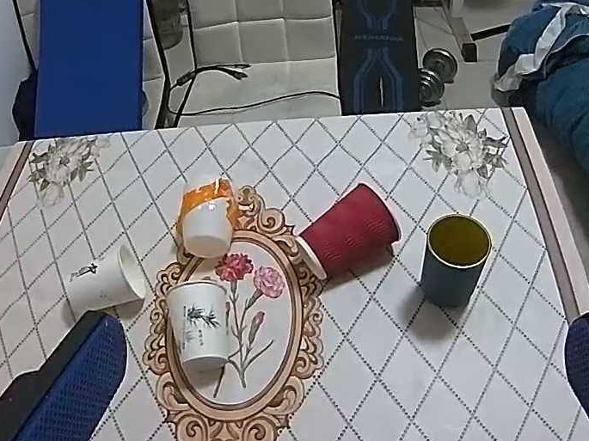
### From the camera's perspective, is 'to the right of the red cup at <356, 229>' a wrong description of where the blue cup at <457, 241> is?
No.

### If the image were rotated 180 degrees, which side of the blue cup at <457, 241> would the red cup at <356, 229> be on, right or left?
Right.

